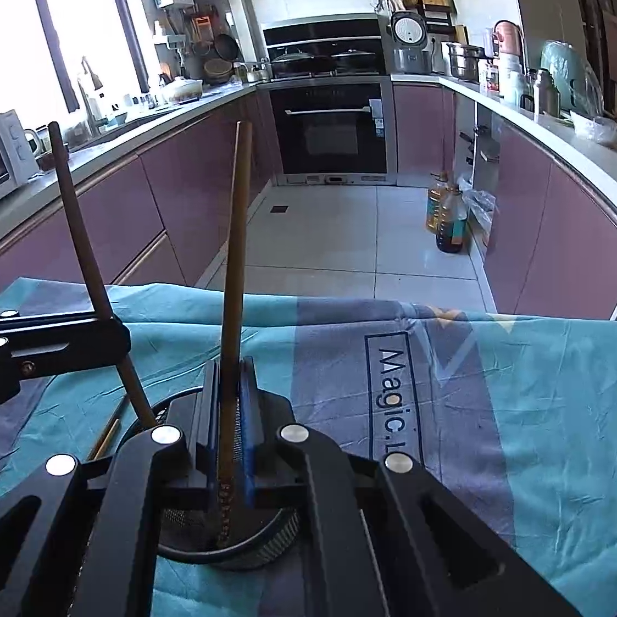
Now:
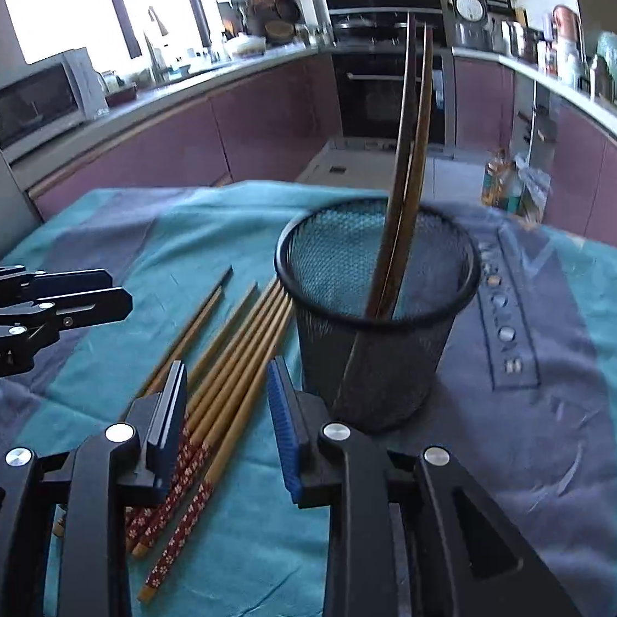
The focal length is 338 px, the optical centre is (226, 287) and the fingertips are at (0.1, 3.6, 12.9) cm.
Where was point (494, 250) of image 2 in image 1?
[399, 359]
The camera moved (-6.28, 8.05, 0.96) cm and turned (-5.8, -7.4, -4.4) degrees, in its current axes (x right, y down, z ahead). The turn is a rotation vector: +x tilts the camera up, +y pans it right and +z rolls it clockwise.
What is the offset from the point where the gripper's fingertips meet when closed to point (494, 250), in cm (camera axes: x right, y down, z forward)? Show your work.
Same point in image 1: (399, 359)
Lens distortion: too large to triangulate
Depth ≈ 22.9 cm
Right of the camera ≈ 23.8 cm
Down from the camera ≈ -3.3 cm
From the fingertips = (right, down, depth) - fingertips = (23.8, -3.3, 22.9) - (0.1, 3.6, 12.9) = (23.7, -6.9, 10.0) cm
Would the fingertips close on that exact spot? no
